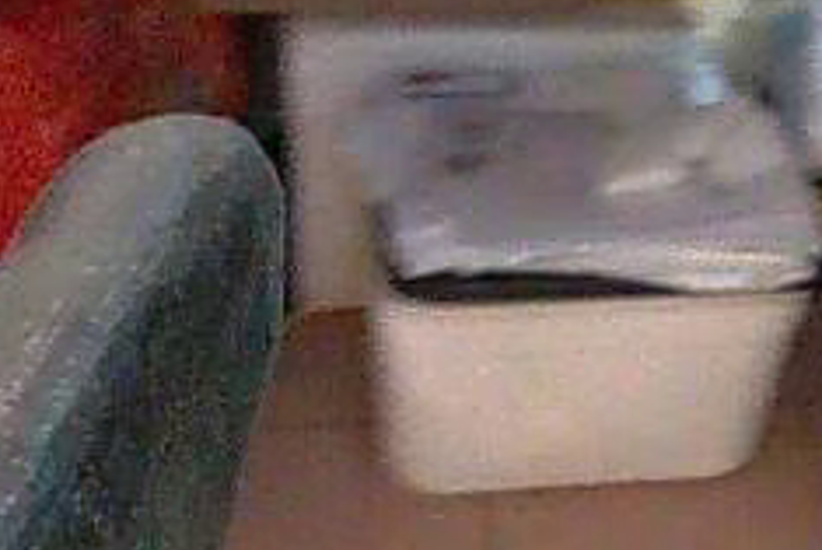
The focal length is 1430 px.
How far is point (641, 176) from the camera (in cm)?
101.9
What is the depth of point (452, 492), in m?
1.10
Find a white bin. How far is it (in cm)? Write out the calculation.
Location: (610, 387)
Endpoints: (378, 386), (770, 393)
Size in pixels = √((770 − 378)² + (393 − 386)²) = 392 px
Actual size ≈ 29.1 cm
Distance = focal length × actual size ÷ size in pixels = 1430 × 29.1 ÷ 392 = 106.2 cm
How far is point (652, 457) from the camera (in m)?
1.10
